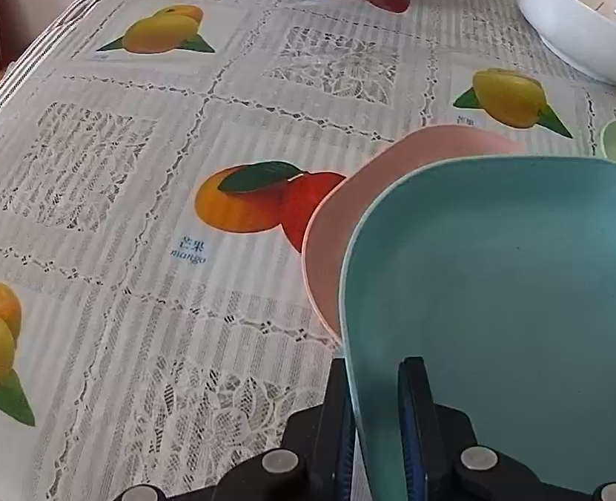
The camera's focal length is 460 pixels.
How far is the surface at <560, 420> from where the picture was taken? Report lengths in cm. 12.8 centimetres
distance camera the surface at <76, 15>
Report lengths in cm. 30.6 centimetres
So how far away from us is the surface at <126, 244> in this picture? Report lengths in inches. 8.0 inches
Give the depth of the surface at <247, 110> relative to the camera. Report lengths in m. 0.250 metres
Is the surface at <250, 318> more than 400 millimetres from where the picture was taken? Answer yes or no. no
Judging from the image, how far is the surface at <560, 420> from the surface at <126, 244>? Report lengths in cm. 19.4 centimetres
